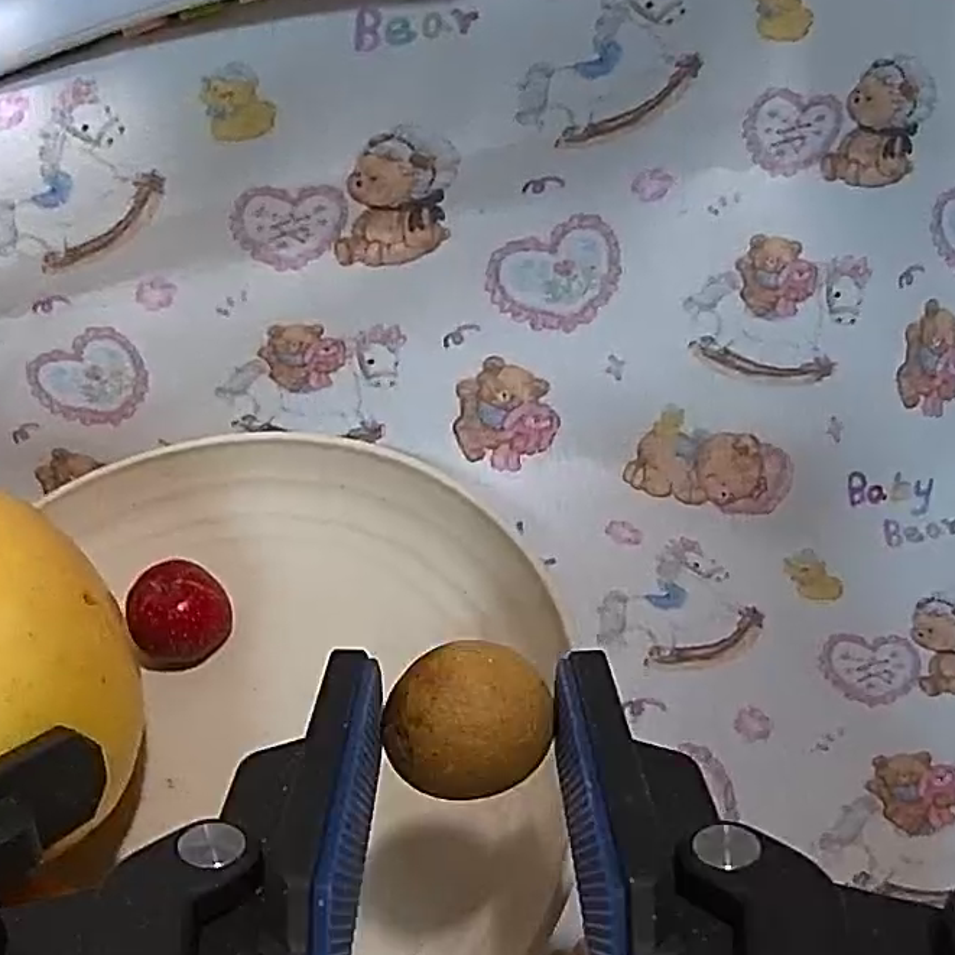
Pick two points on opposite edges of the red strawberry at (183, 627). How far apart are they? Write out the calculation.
Real size: about 2.8 cm
Endpoints: (162, 561), (196, 666)
Size in pixels = sqrt((196 - 162)^2 + (666 - 561)^2) = 110 px
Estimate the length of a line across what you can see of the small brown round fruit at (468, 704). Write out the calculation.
Real size: about 2.3 cm
Endpoints: (468, 639), (468, 801)
Size in pixels = 801 - 639 = 162 px
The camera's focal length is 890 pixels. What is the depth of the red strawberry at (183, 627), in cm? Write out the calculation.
Distance from the camera = focal length * real size / size in pixels = 890 * 2.8 / 110 = 22.7 cm
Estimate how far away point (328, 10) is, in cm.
17.7
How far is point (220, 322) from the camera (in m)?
0.226
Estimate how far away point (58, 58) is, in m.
0.179
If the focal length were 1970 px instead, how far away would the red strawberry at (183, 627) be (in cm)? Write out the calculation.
Distance from the camera = focal length * real size / size in pixels = 1970 * 2.8 / 110 = 50.1 cm
